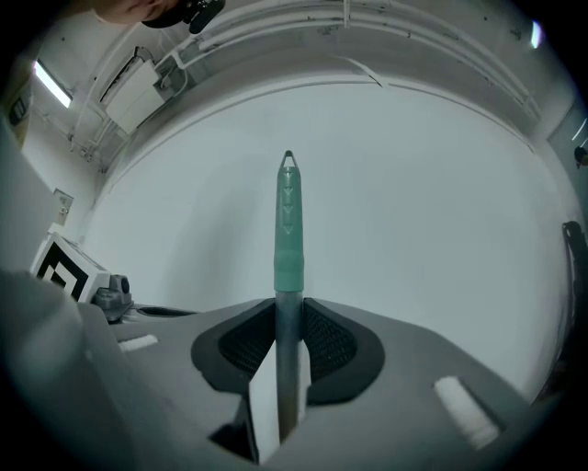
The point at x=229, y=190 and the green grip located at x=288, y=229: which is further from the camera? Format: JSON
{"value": "point at x=229, y=190"}
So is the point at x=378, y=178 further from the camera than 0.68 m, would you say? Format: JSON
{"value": false}
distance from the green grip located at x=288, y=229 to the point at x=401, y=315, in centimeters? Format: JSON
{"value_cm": 25.6}
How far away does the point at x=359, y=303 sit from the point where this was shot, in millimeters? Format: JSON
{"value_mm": 208}
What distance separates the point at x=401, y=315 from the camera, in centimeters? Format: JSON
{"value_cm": 18.5}
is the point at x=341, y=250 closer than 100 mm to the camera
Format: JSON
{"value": false}
